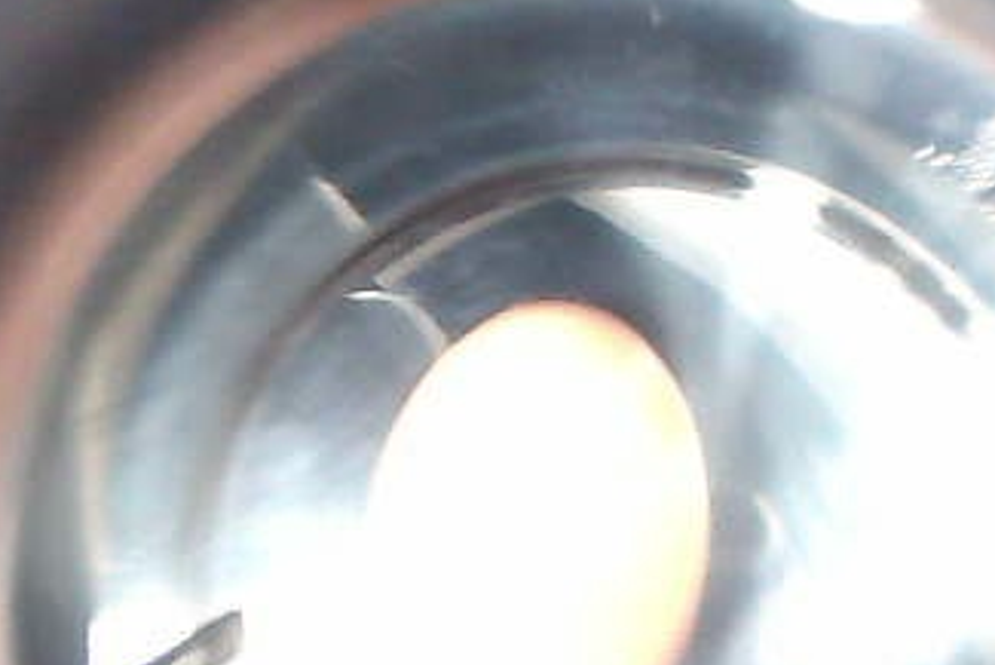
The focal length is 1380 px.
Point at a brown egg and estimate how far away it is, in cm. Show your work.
Location: (540, 476)
Endpoints: (375, 542), (705, 542)
Size in pixels = 705 - 375 = 330 px
Physical size ≈ 3.9 cm
Distance from the camera = focal length * physical size / size in pixels = 1380 * 3.9 / 330 = 16.3 cm
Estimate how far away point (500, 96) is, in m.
0.209
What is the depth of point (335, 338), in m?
0.223
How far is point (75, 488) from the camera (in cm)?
20.6
